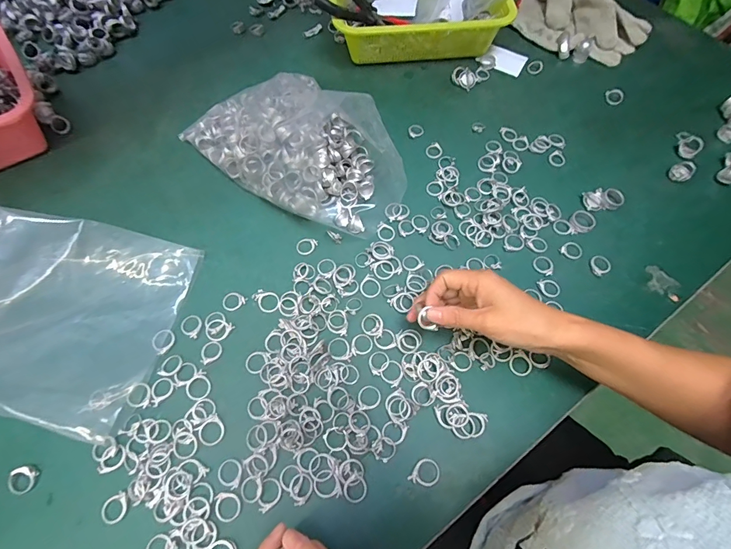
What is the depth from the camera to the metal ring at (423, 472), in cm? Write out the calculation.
Edges: (433, 459), (417, 484)
Actual size across the line of sight ≈ 2.7 cm
Size in pixels = √((433 − 417)² + (484 − 459)²) = 30 px
Focal length ≈ 390 px
Distance from the camera = focal length × actual size ÷ size in pixels = 390 × 2.7 ÷ 30 = 35.1 cm
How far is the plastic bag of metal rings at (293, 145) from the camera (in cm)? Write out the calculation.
Edges: (188, 127), (401, 201)
Actual size across the line of sight ≈ 28.9 cm
Size in pixels = √((401 − 188)² + (201 − 127)²) = 225 px
Distance from the camera = focal length × actual size ÷ size in pixels = 390 × 28.9 ÷ 225 = 50.1 cm
